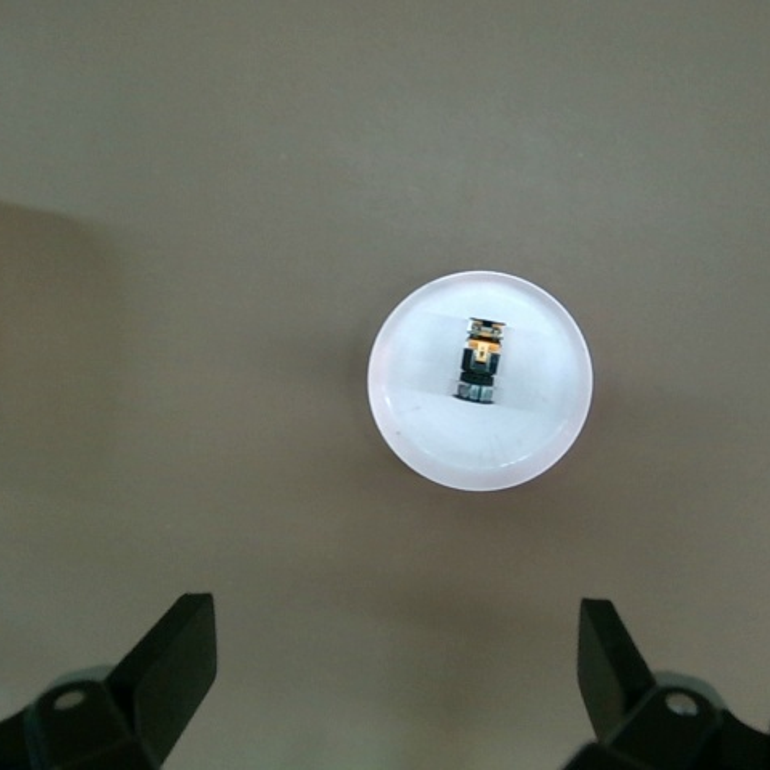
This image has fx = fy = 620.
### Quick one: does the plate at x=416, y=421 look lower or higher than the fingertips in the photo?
higher

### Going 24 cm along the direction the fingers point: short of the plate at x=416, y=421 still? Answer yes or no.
yes

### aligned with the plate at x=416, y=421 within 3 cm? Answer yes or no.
yes

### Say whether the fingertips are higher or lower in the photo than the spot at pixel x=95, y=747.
higher

